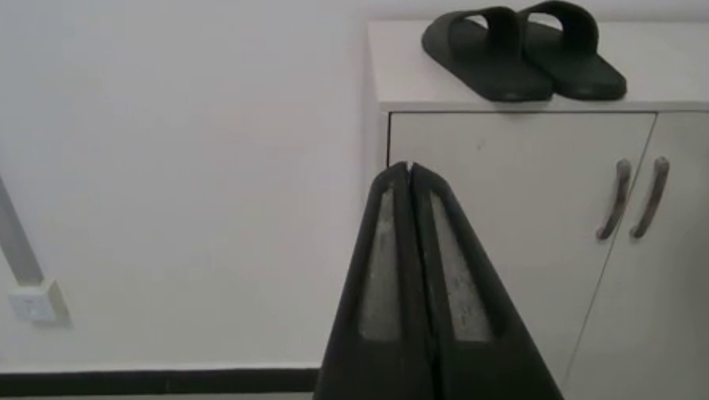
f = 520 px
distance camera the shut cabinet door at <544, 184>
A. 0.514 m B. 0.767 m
A. 0.514 m
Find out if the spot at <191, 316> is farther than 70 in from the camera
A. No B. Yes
A. No
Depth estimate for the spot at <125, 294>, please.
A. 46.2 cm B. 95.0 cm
B. 95.0 cm
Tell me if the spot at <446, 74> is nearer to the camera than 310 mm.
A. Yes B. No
B. No
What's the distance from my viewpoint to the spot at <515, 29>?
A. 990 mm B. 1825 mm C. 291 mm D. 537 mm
D. 537 mm
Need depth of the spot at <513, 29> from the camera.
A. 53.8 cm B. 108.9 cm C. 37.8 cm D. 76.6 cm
A. 53.8 cm
